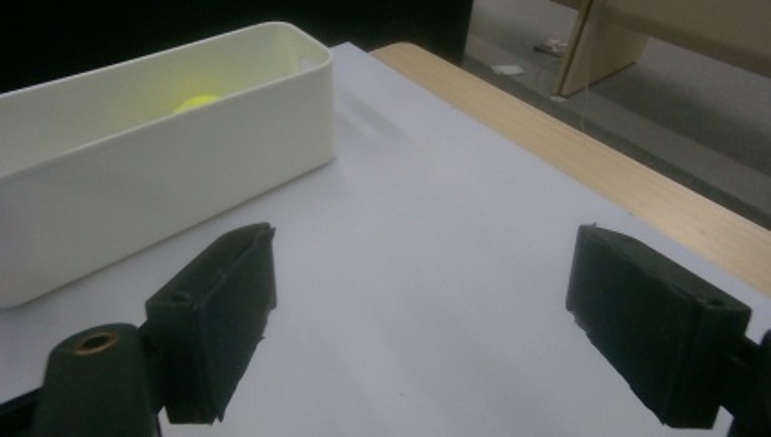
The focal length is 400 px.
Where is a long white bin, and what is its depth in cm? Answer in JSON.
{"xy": [120, 170], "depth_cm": 23.9}
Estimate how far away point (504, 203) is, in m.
0.32
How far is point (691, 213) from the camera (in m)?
0.34
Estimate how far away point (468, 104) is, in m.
0.47
